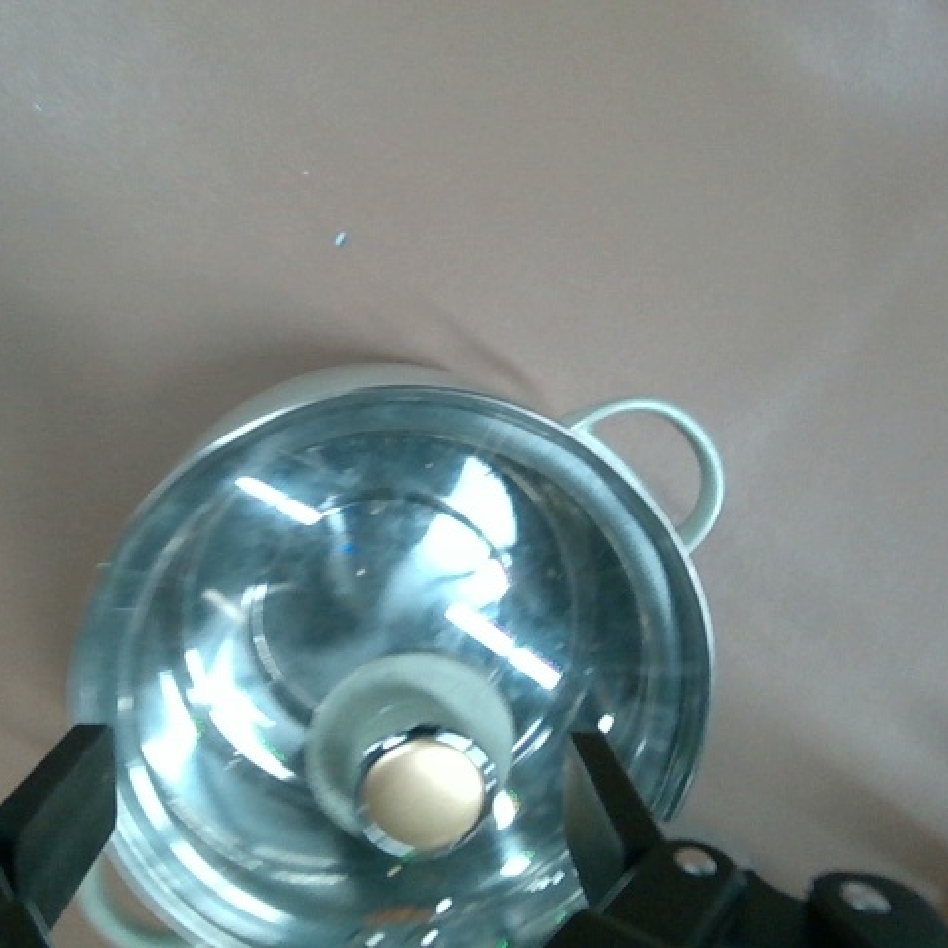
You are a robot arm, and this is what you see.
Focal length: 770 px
Q: How broad is the lid knob?
(a) 10.4 cm (b) 3.6 cm (c) 5.1 cm (d) 7.3 cm
A: b
Q: Looking at this photo, what's the depth of the lid knob?
(a) 22.0 cm (b) 11.3 cm
A: a
